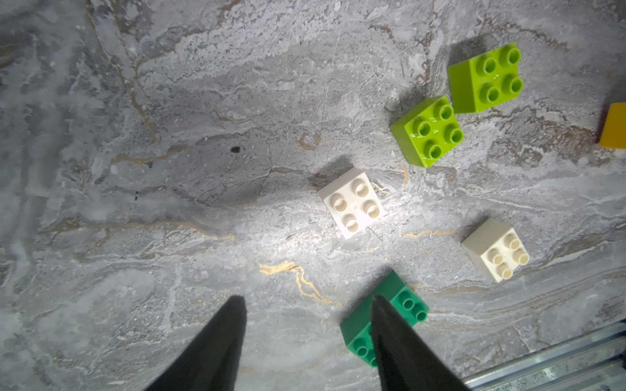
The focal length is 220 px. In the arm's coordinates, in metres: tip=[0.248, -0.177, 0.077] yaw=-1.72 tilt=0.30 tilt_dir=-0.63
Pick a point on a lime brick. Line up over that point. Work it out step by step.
Lime brick: pixel (485, 80)
Where the gripper would land: (295, 240)
Error right in the image ≈ 0.119 m
Error up in the image ≈ 0.102 m
Image right, in the arm's axes = (cos(yaw), sin(yaw)) = (cos(-1.72), sin(-1.72)) = (-0.149, -0.989)
Image up, in the arm's axes = (-sin(yaw), cos(yaw)) = (0.989, -0.149)
Move = error right · image right + error up · image up = 0.119 · (-0.149, -0.989) + 0.102 · (0.989, -0.149) = (0.083, -0.133) m
Target = tip + move = (0.248, -0.177) + (0.083, -0.133) = (0.331, -0.310) m
Distance to move = √(0.083² + (-0.133)²) = 0.157 m
Lined up to begin with (within 0.02 m)? 0.157 ≥ 0.02, so no
